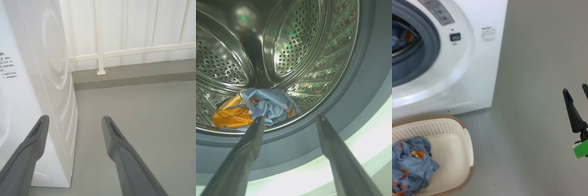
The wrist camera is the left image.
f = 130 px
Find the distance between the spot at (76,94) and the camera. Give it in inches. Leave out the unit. 43.7
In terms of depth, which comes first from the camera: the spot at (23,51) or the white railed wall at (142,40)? spot at (23,51)
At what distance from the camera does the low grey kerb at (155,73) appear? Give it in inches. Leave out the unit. 43.8
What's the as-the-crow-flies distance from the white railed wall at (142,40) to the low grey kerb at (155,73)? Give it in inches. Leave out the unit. 11.1
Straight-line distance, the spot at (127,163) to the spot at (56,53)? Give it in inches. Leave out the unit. 16.7
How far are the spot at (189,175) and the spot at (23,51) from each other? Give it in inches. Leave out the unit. 25.8
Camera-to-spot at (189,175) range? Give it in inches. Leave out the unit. 20.2
